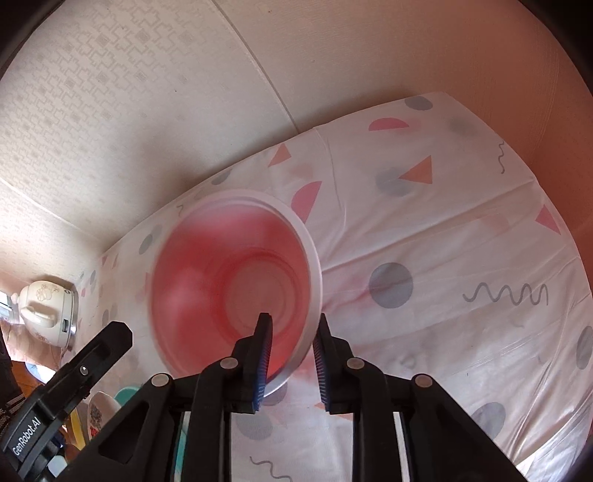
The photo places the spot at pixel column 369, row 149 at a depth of 169 mm.
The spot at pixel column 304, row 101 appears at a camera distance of 226 mm.
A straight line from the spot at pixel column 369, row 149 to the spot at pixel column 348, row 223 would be 74 mm long.
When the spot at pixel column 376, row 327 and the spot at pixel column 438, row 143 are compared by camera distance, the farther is the spot at pixel column 438, row 143.
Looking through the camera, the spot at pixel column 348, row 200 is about 160 mm away.
